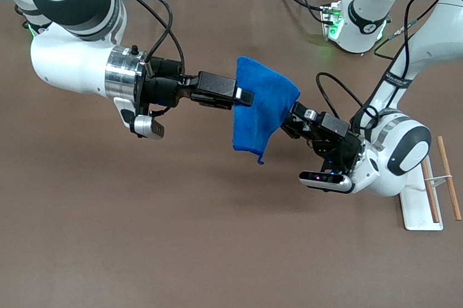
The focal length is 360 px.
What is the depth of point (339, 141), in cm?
68.5
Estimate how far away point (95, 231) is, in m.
1.083
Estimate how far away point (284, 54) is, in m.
1.299
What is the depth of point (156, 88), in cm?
55.2
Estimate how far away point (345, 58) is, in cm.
128.1
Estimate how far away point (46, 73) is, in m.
0.559
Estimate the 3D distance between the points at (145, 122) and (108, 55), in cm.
12.6
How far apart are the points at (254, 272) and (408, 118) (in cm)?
56.5
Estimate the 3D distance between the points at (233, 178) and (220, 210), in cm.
11.0
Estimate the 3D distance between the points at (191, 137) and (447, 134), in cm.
83.3
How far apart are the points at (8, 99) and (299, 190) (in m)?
1.027
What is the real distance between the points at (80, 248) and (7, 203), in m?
0.279
